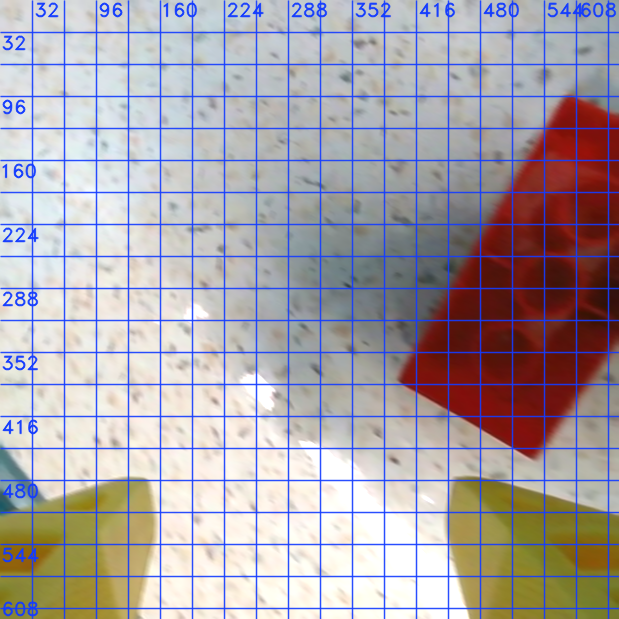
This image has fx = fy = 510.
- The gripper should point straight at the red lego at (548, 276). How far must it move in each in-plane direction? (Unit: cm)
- right: 4.8 centimeters / up: 3.6 centimeters
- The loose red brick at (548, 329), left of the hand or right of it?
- right
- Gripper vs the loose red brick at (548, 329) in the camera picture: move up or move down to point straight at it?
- up
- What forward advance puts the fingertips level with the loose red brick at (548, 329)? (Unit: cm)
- approximately 1.9 centimeters
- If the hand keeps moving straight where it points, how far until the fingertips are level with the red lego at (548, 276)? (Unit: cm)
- approximately 2.2 centimeters
